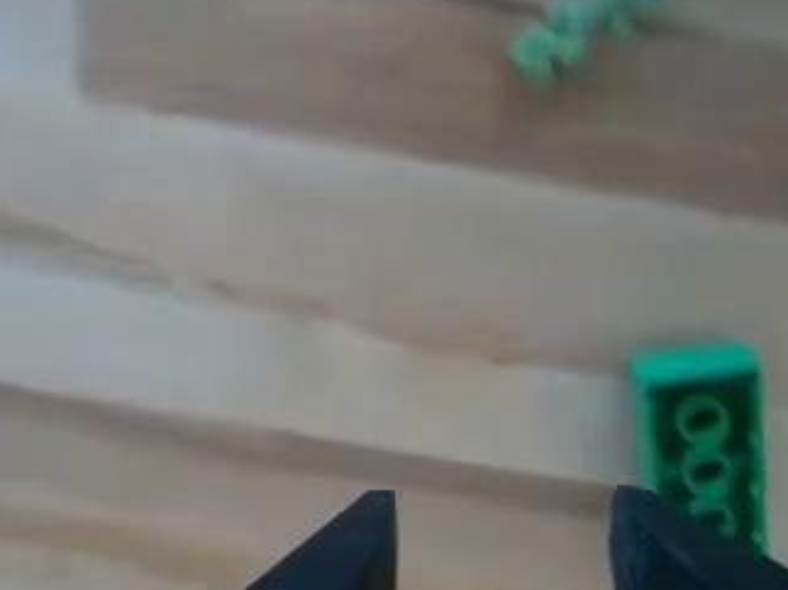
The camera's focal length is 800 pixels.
Is the tool tip left of the green block at [711, 442]? Answer in JSON. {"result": true}
What's the remaining forward stroke to the green block at [711, 442]? [cm] Answer in JSON. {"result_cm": 10.4}
